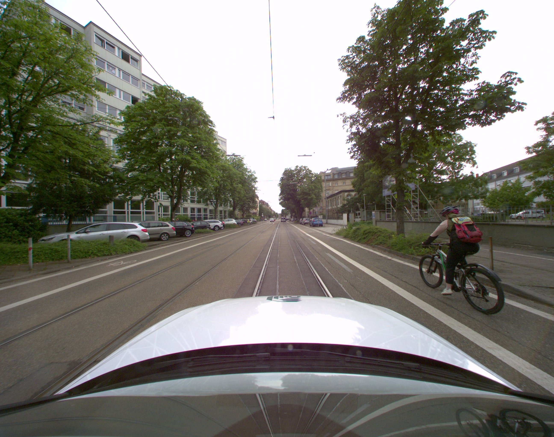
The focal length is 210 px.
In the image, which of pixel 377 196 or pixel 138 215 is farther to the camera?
pixel 377 196

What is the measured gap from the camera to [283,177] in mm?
56886

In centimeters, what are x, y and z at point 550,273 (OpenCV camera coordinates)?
(666, 137, 512)

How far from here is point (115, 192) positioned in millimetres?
15678

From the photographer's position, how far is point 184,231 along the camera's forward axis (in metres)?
18.4

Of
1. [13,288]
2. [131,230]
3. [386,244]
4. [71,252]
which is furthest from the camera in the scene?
[131,230]

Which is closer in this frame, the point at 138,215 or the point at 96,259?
the point at 96,259

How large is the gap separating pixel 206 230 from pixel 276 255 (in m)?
16.7

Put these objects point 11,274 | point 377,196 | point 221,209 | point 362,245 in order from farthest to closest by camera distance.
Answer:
point 221,209
point 377,196
point 362,245
point 11,274

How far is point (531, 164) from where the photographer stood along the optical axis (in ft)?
92.1

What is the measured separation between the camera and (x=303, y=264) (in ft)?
21.7

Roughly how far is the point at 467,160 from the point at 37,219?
4451 cm

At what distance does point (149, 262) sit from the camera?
7548mm

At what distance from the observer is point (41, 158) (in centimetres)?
973

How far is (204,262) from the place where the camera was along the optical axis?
23.8 feet

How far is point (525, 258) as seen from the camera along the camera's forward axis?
659 cm

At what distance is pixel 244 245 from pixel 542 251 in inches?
487

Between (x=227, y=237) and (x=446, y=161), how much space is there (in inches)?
1174

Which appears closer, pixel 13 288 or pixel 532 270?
pixel 13 288

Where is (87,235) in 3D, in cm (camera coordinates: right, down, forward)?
(-1007, 95, 1082)

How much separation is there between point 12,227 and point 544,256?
24.1m

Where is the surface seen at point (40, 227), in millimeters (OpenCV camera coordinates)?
(-15071, 611, 13012)

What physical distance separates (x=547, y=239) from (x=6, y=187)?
20700mm
